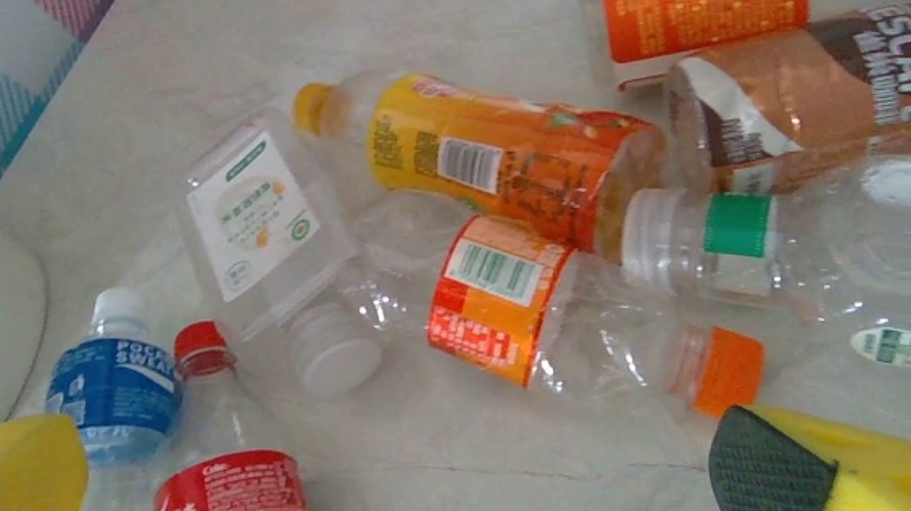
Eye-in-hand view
If a horizontal line swept down the image from its top edge, which would it touch first, the yellow bottle at (508, 163) or the blue bottle at (113, 379)?
The yellow bottle.
Sweeping a ruler's edge bottom-to-top across the picture, which object does it meet first, the blue bottle at (113, 379) or the yellow bottle at (508, 163)?
The blue bottle.
In the camera view, does sliding the blue bottle at (113, 379) away from the yellow bottle at (508, 163) mean moving it right or left?
Left.
In the camera view, does sliding the blue bottle at (113, 379) toward the yellow bottle at (508, 163) mean moving it left or right?
Right.
